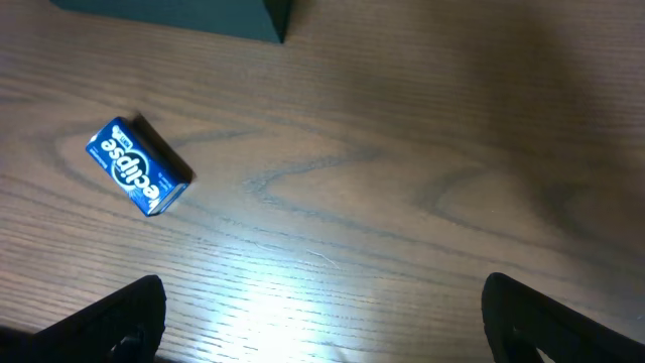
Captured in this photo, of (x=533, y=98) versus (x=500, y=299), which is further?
(x=533, y=98)

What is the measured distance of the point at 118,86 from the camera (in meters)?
0.281

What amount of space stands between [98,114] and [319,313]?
253 millimetres

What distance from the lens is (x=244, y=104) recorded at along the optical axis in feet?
0.895

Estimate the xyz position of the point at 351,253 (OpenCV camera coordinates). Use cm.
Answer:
(2.5, 5.9, 26.2)

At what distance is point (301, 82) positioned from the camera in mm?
271

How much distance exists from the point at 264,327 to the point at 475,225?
0.187 m

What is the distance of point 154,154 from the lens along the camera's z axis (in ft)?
0.849

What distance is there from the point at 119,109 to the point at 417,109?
0.253m

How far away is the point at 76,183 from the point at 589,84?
431 mm

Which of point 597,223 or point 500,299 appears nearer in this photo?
point 500,299

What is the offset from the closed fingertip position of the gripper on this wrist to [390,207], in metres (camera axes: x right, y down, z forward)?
(0.057, -0.013, 0.166)

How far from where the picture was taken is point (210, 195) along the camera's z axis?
0.272m

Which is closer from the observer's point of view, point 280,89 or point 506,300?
point 506,300

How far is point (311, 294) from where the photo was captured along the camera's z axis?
0.860ft

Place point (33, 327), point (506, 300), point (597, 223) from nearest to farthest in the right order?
1. point (506, 300)
2. point (597, 223)
3. point (33, 327)

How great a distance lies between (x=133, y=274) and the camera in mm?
273

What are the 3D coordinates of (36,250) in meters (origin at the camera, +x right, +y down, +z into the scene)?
(-0.245, 0.061, 0.280)

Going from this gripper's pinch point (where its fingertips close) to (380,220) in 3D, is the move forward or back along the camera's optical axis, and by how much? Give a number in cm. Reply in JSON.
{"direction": "forward", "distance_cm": 16.7}

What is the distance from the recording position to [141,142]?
25.8cm

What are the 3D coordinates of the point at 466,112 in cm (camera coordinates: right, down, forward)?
(11.7, -5.4, 26.1)

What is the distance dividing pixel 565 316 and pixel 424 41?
24.6cm

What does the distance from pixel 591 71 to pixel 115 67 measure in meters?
0.393

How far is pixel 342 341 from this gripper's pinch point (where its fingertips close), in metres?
0.190

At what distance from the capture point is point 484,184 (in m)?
0.257

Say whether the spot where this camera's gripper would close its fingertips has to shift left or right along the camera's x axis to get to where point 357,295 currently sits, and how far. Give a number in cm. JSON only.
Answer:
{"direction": "right", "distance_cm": 3.0}

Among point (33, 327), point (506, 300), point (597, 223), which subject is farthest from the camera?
point (33, 327)
